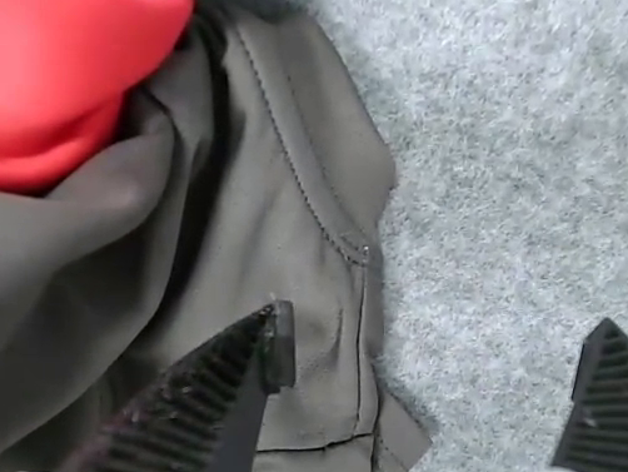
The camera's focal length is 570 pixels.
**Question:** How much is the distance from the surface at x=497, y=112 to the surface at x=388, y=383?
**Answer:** Straight line: 8.6 cm.

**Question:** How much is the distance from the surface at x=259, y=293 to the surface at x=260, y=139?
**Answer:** Straight line: 3.9 cm.

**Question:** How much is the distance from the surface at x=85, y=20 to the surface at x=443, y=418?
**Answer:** Straight line: 14.8 cm.

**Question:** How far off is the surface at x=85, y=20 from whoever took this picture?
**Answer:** I'd estimate 9.3 cm.

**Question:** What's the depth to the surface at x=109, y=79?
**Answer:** Estimated at 10.1 cm.

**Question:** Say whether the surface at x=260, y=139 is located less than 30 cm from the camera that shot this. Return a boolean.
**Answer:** true

